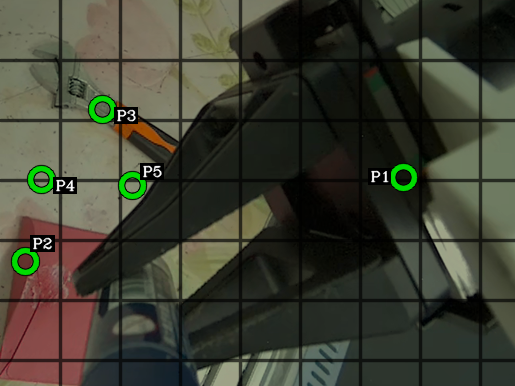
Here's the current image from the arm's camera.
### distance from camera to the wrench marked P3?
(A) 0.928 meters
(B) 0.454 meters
(B) 0.454 meters

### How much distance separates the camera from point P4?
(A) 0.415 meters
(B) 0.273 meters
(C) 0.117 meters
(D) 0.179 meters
(A) 0.415 meters

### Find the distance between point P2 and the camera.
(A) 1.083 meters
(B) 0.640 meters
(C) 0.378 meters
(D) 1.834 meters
(C) 0.378 meters

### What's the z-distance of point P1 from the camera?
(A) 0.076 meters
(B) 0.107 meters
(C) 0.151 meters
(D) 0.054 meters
(C) 0.151 meters

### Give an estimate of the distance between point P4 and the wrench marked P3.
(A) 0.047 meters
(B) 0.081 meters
(B) 0.081 meters

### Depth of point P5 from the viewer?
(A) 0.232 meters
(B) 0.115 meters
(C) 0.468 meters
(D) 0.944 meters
(C) 0.468 meters

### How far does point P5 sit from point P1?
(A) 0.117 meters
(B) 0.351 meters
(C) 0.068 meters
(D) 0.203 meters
(B) 0.351 meters

